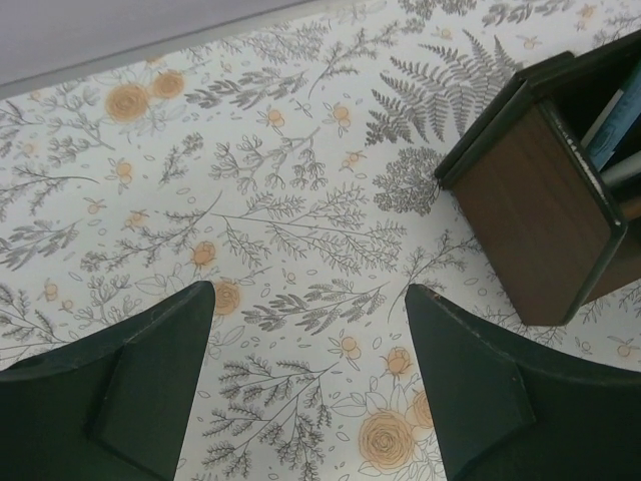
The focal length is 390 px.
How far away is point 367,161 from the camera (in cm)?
32.9

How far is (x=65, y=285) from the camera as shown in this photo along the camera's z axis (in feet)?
1.046

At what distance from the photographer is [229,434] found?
0.939 ft

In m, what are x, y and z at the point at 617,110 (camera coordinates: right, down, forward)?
(0.148, -0.065, 0.189)

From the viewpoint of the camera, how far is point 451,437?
104 millimetres

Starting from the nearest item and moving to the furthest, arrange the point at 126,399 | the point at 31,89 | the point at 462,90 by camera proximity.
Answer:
the point at 126,399 < the point at 462,90 < the point at 31,89

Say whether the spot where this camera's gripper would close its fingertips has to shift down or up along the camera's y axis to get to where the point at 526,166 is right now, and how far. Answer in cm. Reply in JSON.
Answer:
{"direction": "up", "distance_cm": 6.0}

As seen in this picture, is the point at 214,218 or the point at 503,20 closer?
the point at 214,218

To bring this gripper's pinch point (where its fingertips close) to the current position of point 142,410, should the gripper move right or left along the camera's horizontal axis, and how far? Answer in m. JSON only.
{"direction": "left", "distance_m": 0.038}

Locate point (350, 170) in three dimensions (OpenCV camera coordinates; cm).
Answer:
(3.1, -6.1, 32.8)

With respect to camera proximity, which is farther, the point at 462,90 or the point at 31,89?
the point at 31,89

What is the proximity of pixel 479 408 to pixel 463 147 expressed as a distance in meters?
0.211

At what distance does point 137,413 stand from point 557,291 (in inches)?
9.32

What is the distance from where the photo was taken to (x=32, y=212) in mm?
335

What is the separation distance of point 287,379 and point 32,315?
0.702ft

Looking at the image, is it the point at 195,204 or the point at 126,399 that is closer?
the point at 126,399

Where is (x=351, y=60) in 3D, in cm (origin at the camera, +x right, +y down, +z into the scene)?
(3.5, -16.5, 35.2)

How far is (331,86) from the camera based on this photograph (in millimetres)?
347

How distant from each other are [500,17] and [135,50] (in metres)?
0.343

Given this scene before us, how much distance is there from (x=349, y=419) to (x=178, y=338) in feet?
0.686

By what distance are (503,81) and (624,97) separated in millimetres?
170

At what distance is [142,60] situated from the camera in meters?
0.365

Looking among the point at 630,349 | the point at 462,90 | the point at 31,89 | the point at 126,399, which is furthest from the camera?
the point at 31,89

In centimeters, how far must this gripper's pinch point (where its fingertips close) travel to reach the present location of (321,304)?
15.8

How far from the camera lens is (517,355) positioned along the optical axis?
0.264ft

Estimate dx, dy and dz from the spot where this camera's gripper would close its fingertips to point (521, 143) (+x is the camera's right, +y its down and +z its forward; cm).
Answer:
(11.3, -7.2, 5.9)

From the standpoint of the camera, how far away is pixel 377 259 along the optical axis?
1.017ft
